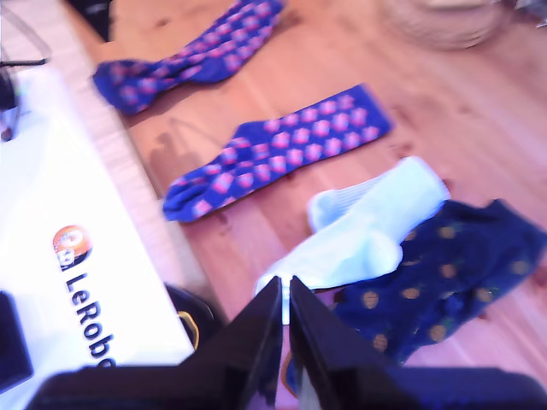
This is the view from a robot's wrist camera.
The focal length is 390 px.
closest to cam between the logo at column 75, row 243 and the surface at column 262, row 371? the surface at column 262, row 371
In this image, which is closer: the pale blue sock at column 372, row 225 or the surface at column 212, row 140? the pale blue sock at column 372, row 225
Tell me the distance from the camera to the surface at column 173, row 76. about 20.1 inches
How far into the scene is the surface at column 6, row 259, counting from the camera? about 14.7 inches
